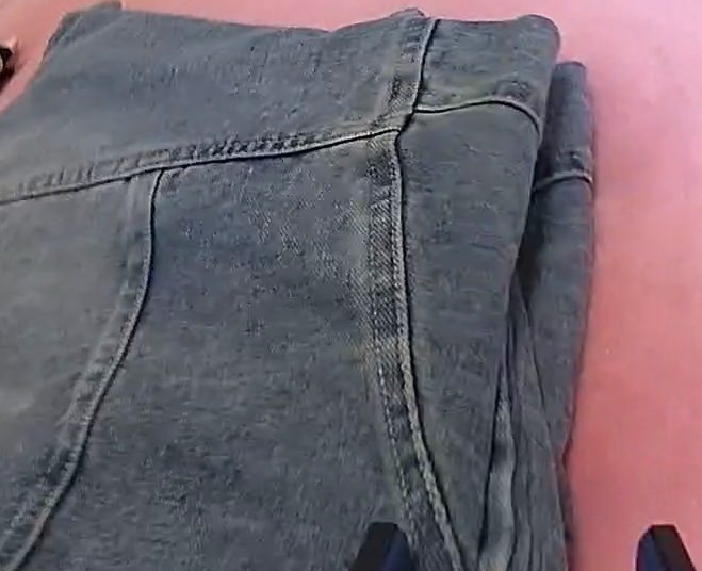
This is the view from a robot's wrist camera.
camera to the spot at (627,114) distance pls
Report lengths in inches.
The spot at (627,114) sits about 7.4 inches away.

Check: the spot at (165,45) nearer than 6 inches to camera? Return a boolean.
false

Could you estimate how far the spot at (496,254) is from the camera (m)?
Depth: 0.149 metres.

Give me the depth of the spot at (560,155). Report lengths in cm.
Roughly 17.6 centimetres.

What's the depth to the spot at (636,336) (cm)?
About 14.3 centimetres from the camera.

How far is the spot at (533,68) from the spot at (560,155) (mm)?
~29 millimetres

